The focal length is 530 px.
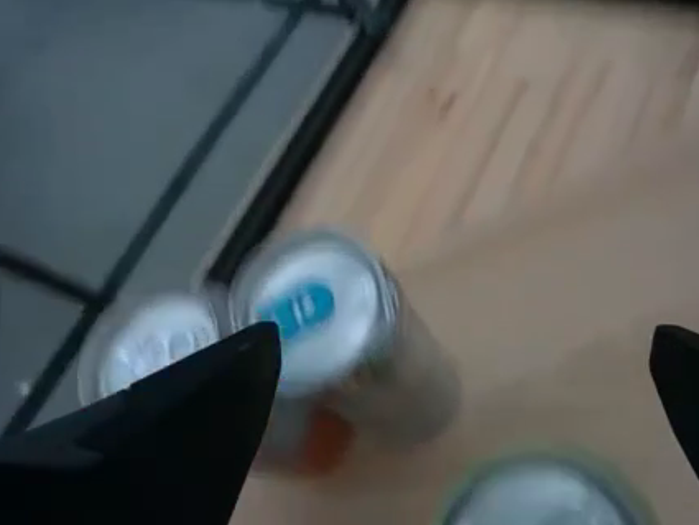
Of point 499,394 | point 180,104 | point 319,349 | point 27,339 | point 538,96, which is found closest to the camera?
point 319,349

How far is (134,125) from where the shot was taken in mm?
1815

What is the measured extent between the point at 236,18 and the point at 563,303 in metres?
1.894

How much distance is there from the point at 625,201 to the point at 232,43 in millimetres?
1789

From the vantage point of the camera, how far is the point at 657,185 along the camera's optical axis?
26.3 centimetres

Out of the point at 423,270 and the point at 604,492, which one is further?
the point at 423,270

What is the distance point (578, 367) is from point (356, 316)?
0.147 metres

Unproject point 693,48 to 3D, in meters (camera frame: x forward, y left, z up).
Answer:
(0.334, -0.236, 0.148)

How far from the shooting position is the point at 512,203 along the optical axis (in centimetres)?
33.5

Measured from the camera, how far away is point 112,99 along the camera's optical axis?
1913 millimetres

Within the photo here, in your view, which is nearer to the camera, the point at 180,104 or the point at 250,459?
the point at 250,459

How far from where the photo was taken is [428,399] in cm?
22.5

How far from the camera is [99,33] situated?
6.917 feet

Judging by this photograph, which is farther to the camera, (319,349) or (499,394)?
(499,394)

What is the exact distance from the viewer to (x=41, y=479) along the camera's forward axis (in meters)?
0.052

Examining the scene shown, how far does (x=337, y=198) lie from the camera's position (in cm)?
38.7

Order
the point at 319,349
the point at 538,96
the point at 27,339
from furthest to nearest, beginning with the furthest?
the point at 27,339 > the point at 538,96 > the point at 319,349

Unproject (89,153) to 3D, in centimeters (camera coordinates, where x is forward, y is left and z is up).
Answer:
(183.4, 82.6, 35.0)

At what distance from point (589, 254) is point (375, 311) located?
16.4cm

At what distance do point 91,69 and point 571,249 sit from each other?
2148 mm

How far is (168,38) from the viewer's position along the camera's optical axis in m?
1.958

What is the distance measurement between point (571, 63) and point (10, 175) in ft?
6.605

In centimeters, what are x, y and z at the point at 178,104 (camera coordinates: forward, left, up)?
(179.0, 54.0, 50.7)
